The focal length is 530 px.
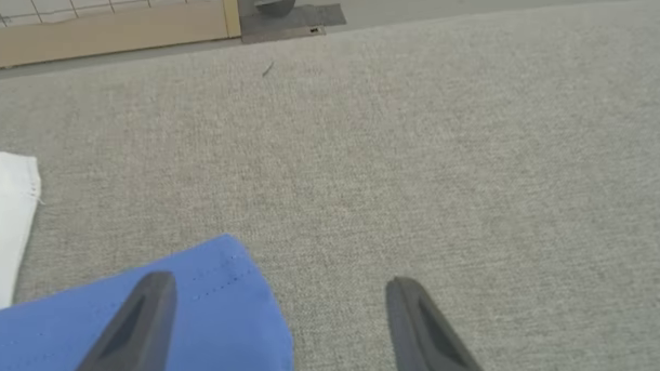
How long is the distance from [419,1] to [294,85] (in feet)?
2.135

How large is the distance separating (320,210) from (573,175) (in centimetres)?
9.0

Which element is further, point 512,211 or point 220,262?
point 512,211

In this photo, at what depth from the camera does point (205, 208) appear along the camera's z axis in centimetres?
18.2

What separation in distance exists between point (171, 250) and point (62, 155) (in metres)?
0.066

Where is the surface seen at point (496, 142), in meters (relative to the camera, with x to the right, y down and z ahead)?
(0.061, -0.015, 0.209)

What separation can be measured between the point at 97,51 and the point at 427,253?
706 mm

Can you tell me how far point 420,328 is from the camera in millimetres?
91

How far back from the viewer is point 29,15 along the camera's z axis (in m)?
0.680

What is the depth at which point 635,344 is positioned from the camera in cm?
16.2

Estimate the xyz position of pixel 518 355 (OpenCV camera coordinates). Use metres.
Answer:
(0.054, 0.049, 0.156)

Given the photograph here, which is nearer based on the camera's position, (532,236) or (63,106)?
(532,236)

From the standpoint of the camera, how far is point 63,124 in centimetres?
20.8

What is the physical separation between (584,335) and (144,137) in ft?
0.538

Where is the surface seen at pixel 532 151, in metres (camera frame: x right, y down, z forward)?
(0.073, -0.011, 0.206)

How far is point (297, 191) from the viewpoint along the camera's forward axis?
189 millimetres

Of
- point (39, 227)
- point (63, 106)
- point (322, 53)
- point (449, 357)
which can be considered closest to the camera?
point (449, 357)

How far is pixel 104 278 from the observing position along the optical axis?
16.1 cm

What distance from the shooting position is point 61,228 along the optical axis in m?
0.173

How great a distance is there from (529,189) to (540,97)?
50 mm

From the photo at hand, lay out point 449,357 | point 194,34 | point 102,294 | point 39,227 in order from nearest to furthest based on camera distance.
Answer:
point 449,357 < point 102,294 < point 39,227 < point 194,34

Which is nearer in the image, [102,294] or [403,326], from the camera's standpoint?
[403,326]

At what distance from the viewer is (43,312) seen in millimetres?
144
